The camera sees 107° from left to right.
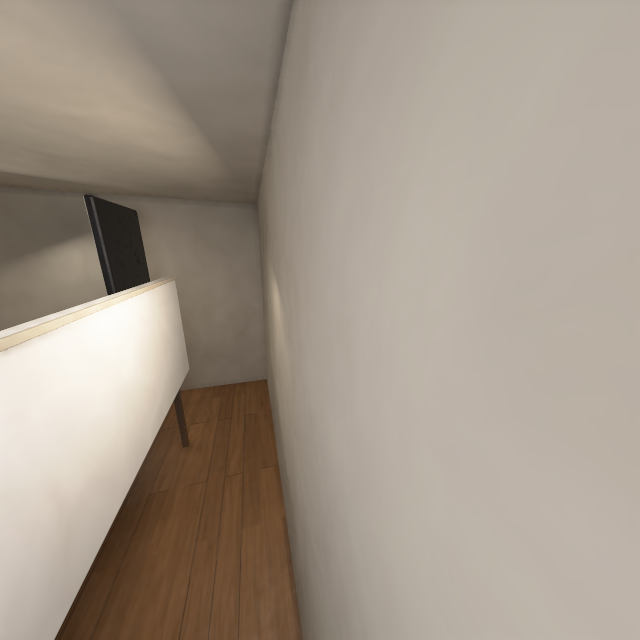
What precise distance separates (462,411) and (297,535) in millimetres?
1344

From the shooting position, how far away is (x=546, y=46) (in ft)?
0.328

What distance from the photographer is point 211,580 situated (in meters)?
1.359

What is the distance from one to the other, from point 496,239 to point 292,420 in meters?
1.003

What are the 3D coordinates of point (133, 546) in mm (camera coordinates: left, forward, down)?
(1209, 1508, 1468)

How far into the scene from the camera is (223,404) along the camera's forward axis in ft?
9.515

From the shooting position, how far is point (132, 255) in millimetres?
2013

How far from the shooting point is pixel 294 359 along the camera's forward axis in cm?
82.5

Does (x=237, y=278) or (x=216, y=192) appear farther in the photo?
(x=237, y=278)

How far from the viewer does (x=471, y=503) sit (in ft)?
0.499

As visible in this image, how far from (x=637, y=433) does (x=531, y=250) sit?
7.9 centimetres

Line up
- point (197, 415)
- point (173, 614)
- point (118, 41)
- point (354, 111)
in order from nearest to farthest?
1. point (354, 111)
2. point (118, 41)
3. point (173, 614)
4. point (197, 415)

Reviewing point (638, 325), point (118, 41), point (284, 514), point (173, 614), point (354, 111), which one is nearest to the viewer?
point (638, 325)

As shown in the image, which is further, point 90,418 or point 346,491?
point 90,418

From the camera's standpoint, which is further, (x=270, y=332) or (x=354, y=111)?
(x=270, y=332)

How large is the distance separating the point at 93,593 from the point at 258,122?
2.598m

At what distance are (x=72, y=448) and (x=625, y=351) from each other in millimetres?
1261

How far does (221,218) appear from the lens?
274.2cm

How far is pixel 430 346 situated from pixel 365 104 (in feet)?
0.854

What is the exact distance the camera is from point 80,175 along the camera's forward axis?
5.861 feet

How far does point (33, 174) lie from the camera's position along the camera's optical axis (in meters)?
1.780

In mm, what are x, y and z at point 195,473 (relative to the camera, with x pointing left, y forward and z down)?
(1072, 2005, 1322)

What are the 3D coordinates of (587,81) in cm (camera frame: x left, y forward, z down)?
(-10.2, 8.9, -9.1)
